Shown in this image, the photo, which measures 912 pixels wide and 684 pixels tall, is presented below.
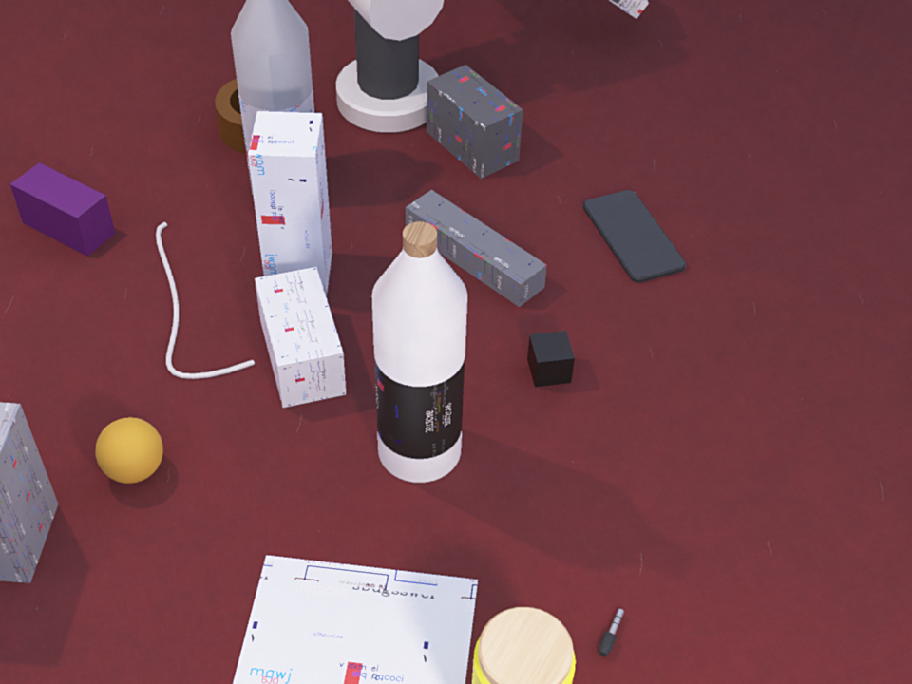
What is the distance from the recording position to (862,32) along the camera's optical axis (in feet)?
6.076

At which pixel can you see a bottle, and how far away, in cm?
(419, 359), 113.7 cm

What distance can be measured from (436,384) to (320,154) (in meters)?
0.331

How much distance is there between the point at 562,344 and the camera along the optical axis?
1.358 m

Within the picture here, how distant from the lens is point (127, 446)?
122.6 centimetres

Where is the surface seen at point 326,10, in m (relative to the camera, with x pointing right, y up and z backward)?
(-0.196, 0.499, -1.859)

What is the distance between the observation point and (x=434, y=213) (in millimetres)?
1501

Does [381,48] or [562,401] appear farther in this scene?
[381,48]

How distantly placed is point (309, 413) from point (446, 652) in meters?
0.320

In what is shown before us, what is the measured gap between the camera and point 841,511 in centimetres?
126.8

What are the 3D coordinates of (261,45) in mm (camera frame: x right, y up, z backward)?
(-218, 333, -1382)

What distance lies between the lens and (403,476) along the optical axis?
50.33 inches

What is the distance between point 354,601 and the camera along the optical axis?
1.185 m

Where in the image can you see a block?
(63,208)

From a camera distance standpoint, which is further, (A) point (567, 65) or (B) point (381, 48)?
(A) point (567, 65)

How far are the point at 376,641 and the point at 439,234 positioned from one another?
1.743 ft

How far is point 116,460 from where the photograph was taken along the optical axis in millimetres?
1226

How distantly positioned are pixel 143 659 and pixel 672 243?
79.2 cm

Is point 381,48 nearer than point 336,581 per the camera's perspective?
No
